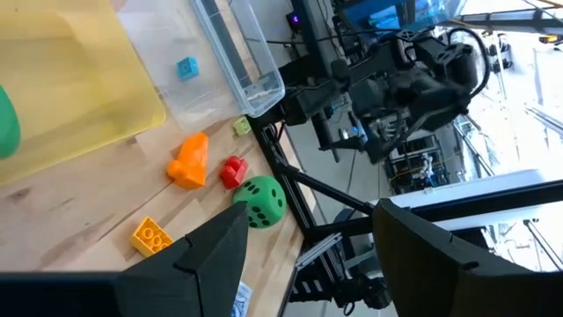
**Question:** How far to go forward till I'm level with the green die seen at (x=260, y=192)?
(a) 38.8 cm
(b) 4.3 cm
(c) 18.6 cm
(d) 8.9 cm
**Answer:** (a) 38.8 cm

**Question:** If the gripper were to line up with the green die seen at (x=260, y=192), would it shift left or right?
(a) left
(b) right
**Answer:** (a) left

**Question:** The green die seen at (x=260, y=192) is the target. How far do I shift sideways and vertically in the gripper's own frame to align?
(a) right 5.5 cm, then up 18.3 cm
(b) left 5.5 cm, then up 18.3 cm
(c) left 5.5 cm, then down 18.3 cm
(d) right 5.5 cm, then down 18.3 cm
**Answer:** (c) left 5.5 cm, then down 18.3 cm

